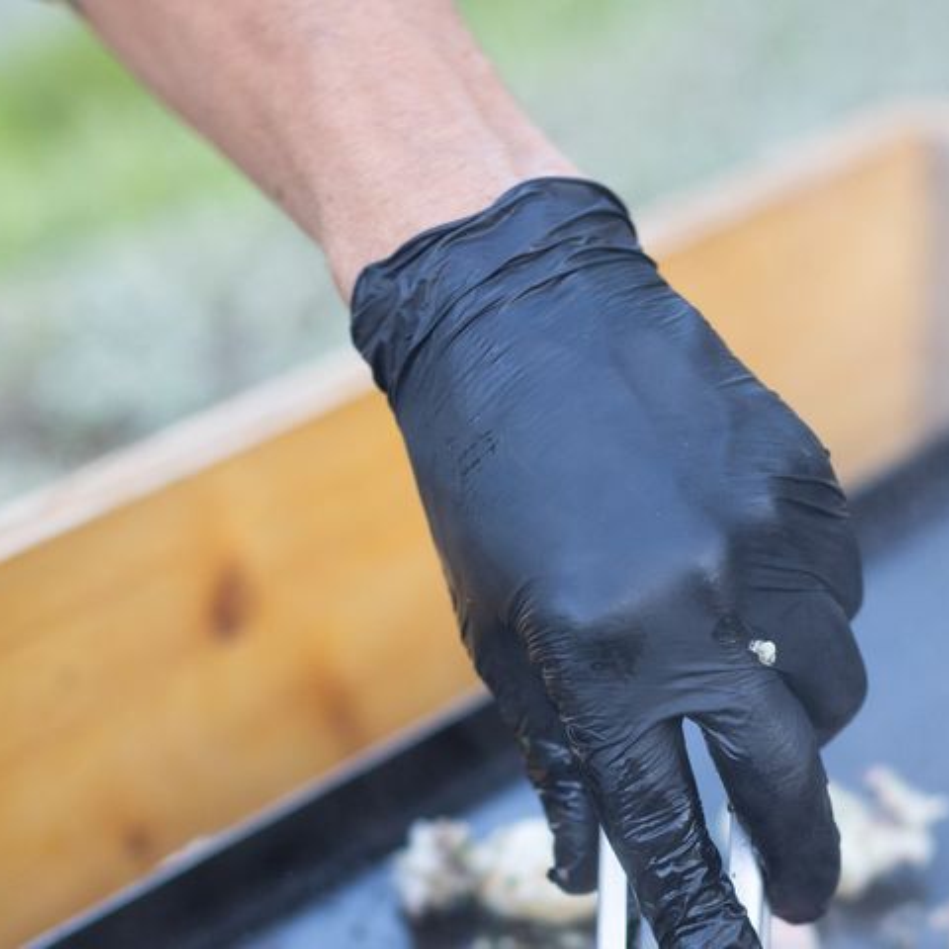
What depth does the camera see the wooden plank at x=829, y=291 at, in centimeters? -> Roughly 84.0 cm from the viewpoint.
